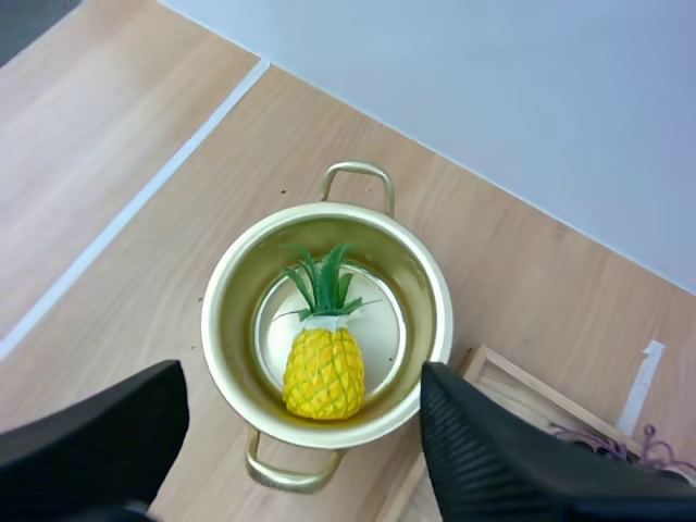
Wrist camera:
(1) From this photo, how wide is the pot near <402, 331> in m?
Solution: Approx. 0.163 m.
